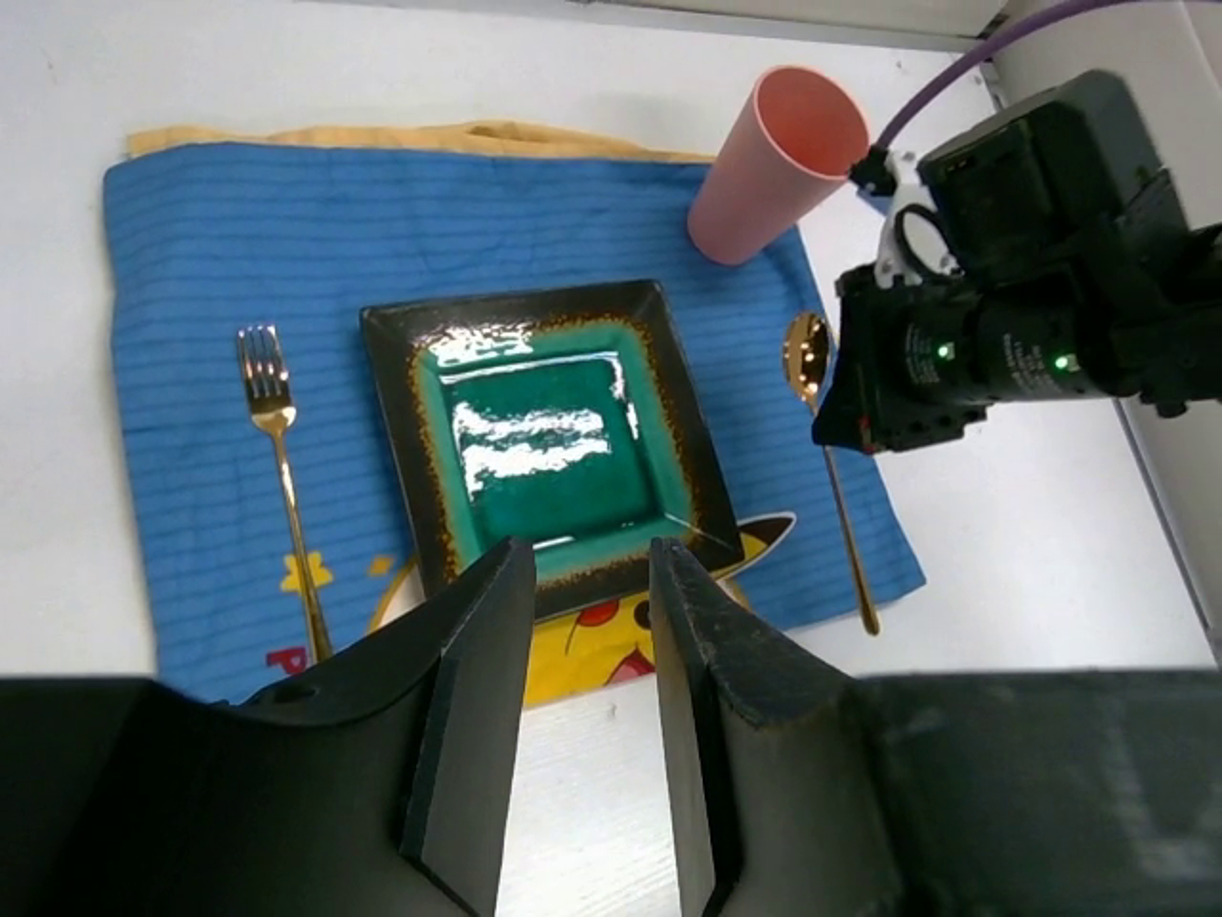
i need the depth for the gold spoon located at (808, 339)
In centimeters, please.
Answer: Its depth is about 46.4 centimeters.
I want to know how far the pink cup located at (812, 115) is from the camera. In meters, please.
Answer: Maybe 0.500 meters.
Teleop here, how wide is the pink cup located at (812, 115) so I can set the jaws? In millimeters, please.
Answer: About 76 millimeters.
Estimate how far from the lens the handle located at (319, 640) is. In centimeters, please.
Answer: That's 40.7 centimeters.
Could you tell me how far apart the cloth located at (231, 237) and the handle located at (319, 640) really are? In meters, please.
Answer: About 0.238 meters apart.
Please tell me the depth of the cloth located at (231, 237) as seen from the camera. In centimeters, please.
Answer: Approximately 43.1 centimeters.
